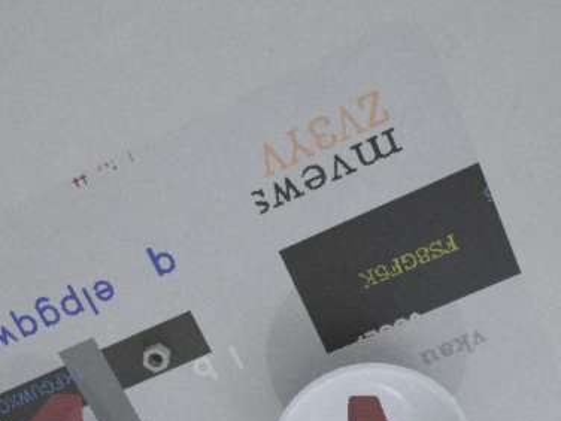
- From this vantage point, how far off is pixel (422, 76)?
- 267 mm.
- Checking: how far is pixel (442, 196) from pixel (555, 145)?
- 61 mm.
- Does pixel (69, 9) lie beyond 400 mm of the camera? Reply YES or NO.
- NO.
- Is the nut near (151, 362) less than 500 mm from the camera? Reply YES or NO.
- YES.
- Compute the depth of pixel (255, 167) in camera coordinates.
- 276 mm.
